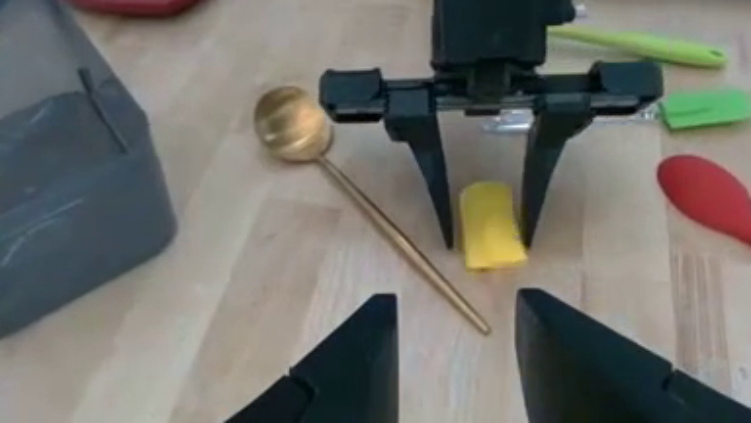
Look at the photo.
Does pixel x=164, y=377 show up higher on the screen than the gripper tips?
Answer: No.
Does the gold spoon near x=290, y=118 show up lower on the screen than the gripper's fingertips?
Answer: No.
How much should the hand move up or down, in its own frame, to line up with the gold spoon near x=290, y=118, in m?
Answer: For the arm to point straight at the gold spoon near x=290, y=118, its up/down shift in the end effector's frame is 0.029 meters down.
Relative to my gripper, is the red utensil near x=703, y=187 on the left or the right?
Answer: right
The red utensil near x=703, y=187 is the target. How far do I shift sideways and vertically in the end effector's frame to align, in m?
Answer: It's 0.170 meters to the right and 0.061 meters down in the gripper's frame.
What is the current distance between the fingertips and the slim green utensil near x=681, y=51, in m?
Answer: About 0.403 meters straight-line.
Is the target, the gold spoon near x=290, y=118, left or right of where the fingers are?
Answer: Left, as far as I can tell.
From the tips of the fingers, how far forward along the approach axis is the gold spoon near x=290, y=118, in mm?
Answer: Estimated 290 millimeters.
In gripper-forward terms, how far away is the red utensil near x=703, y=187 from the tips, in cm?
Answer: 25.3 centimeters in the pointing direction.
